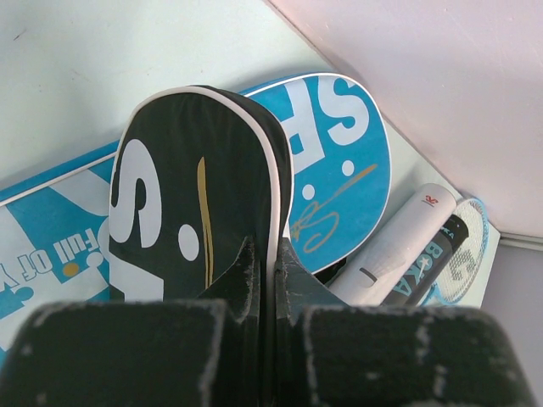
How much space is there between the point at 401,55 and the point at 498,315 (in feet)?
2.36

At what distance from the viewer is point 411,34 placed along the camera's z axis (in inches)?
13.62

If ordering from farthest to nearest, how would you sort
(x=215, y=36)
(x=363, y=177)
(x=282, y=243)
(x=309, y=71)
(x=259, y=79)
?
1. (x=363, y=177)
2. (x=309, y=71)
3. (x=259, y=79)
4. (x=215, y=36)
5. (x=282, y=243)

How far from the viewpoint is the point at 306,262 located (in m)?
0.41

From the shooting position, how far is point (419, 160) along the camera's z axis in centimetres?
56.9

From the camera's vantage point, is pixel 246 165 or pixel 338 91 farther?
pixel 338 91

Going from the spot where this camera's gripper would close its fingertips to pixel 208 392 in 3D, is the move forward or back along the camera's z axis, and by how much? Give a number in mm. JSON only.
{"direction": "back", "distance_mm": 117}

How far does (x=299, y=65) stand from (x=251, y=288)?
368 millimetres

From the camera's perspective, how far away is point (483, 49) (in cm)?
32.8

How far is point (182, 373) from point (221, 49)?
359mm

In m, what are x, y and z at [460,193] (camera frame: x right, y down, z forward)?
(0.394, -0.026, 0.699)

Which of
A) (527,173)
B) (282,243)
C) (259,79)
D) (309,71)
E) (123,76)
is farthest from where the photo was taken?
(527,173)

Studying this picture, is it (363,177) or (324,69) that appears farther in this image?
(363,177)

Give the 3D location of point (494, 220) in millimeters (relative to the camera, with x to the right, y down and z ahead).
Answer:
(518, 33, 774)

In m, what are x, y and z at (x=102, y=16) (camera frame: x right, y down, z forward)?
(-0.144, -0.158, 0.274)

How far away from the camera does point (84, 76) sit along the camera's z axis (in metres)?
0.27

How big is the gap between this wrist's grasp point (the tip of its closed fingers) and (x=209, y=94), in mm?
77

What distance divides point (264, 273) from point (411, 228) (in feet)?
1.41

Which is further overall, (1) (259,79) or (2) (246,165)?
(1) (259,79)

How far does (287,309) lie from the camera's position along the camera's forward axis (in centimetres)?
7.3

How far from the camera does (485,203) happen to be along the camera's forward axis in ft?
2.28

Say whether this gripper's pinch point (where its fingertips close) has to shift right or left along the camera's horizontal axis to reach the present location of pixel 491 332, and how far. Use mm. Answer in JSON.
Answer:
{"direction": "right", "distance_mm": 24}

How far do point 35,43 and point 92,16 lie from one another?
5.0 cm

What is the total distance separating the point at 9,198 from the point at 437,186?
1.759ft

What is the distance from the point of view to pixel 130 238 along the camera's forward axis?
0.24 metres

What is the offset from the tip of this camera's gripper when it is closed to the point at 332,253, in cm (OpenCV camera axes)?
(7.7, 4.5, 28.5)

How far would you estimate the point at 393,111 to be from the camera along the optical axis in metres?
0.50
